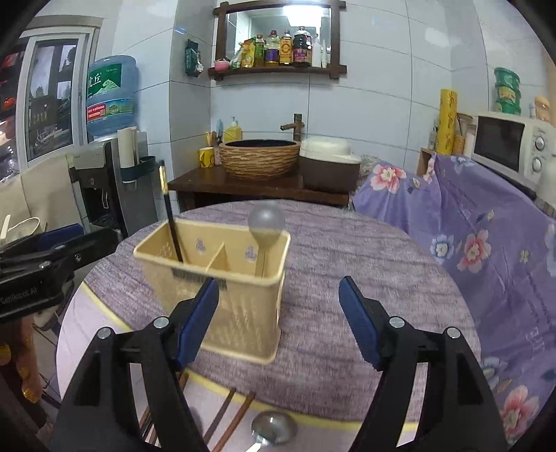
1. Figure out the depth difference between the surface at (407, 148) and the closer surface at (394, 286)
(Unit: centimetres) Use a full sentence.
The surface at (407, 148) is more remote from the camera than the surface at (394, 286) by 68.8 centimetres.
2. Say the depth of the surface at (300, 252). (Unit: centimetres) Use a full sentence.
As far as I can tell, the surface at (300, 252) is 43.7 centimetres from the camera.
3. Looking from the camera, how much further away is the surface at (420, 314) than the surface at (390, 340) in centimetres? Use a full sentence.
With the surface at (390, 340) set to zero depth, the surface at (420, 314) sits at 20.2 centimetres.
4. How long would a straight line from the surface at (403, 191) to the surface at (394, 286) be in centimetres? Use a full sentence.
The surface at (403, 191) and the surface at (394, 286) are 47.7 centimetres apart.
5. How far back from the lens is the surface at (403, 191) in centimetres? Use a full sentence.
Measured from the camera, the surface at (403, 191) is 67.6 centimetres away.
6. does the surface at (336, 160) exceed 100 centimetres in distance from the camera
no
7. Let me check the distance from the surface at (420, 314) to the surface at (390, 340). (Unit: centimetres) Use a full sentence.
The vector from the surface at (420, 314) to the surface at (390, 340) has a length of 29.4 centimetres.
